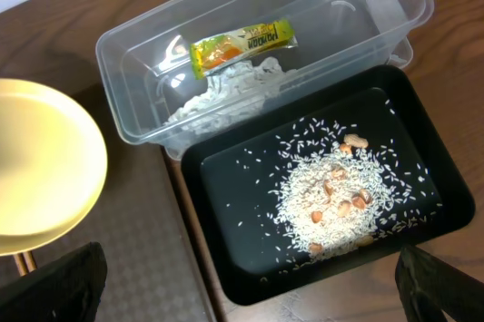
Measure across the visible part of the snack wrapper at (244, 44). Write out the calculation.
Actual size ≈ 13.5 cm
Endpoints: (191, 62), (292, 28)
Size in pixels = √((292 - 191)² + (62 - 28)²) = 107 px
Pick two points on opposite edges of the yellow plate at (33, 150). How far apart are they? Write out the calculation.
Actual size ≈ 19.0 cm
Endpoints: (33, 82), (33, 248)
Size in pixels = 248 - 82 = 166 px
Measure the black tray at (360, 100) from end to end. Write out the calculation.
Actual size ≈ 27.6 cm
Endpoints: (201, 228), (440, 139)
Size in pixels = √((440 - 201)² + (228 - 139)²) = 255 px
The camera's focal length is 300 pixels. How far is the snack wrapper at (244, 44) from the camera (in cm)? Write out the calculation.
Distance = focal length × actual size / size in pixels = 300 × 13.5 / 107 = 37.9 cm
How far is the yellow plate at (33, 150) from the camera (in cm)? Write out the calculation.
Distance = focal length × actual size / size in pixels = 300 × 19.0 / 166 = 34.3 cm
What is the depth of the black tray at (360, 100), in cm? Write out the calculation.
Distance = focal length × actual size / size in pixels = 300 × 27.6 / 255 = 32.5 cm
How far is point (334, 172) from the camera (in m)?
0.349
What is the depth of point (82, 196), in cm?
36.6
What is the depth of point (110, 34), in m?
0.306
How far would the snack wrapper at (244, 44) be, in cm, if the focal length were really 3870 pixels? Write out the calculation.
Distance = focal length × actual size / size in pixels = 3870 × 13.5 / 107 = 488.3 cm
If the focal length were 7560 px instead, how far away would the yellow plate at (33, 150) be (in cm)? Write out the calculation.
Distance = focal length × actual size / size in pixels = 7560 × 19.0 / 166 = 865.3 cm
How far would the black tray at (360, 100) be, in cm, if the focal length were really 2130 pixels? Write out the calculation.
Distance = focal length × actual size / size in pixels = 2130 × 27.6 / 255 = 230.5 cm
